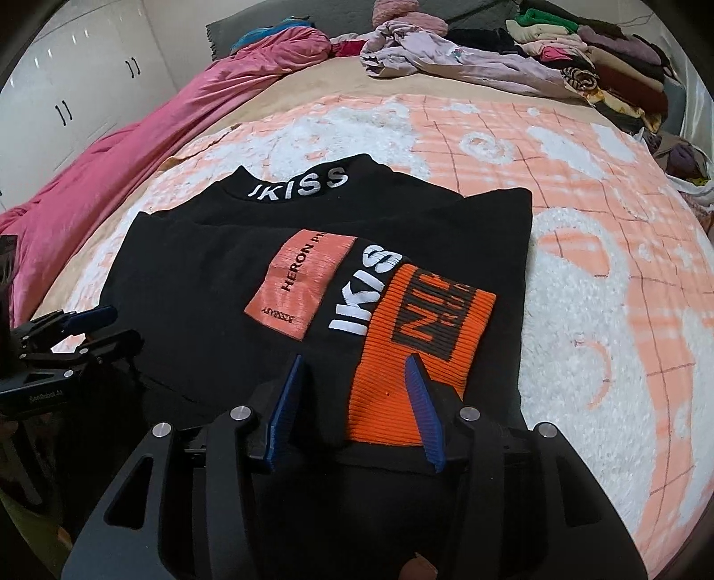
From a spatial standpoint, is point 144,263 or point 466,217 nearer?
point 466,217

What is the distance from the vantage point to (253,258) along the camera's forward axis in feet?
0.564

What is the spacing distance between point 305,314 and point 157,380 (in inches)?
4.32

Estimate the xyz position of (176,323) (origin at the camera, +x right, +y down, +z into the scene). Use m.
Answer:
(-0.120, 0.020, 0.156)

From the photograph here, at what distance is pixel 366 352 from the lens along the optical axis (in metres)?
0.120

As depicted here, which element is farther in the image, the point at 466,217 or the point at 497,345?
the point at 466,217

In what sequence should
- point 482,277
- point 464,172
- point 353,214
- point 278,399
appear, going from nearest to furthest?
1. point 278,399
2. point 482,277
3. point 353,214
4. point 464,172

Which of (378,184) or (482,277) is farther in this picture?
(378,184)

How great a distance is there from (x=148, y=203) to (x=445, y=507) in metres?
0.529

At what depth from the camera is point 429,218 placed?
16.3 centimetres

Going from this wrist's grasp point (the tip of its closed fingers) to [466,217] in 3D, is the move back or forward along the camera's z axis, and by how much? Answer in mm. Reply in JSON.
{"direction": "forward", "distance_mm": 22}

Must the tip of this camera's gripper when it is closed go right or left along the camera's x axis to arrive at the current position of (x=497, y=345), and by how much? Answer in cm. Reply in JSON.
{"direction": "right", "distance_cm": 6.5}

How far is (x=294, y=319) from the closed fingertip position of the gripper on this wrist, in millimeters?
41

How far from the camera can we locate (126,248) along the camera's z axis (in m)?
0.225

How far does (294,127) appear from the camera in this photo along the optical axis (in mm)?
360

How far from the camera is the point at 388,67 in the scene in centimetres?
51.3

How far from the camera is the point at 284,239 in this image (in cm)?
17.0

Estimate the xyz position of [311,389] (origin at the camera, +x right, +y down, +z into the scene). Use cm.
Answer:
(-1.9, 4.3, 11.6)

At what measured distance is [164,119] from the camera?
50.4 cm

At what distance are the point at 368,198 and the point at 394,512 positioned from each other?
0.642ft

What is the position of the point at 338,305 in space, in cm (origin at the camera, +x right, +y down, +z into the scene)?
(-0.8, 0.6, 13.8)

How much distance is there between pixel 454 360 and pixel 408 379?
2.2 centimetres

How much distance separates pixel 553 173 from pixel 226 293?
312 millimetres

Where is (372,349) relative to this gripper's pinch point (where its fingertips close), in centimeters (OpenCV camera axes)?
(0.7, -1.1, -0.8)

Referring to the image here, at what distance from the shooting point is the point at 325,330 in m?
0.134

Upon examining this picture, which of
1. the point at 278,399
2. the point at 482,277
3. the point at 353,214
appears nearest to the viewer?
the point at 278,399

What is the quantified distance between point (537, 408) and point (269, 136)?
464mm
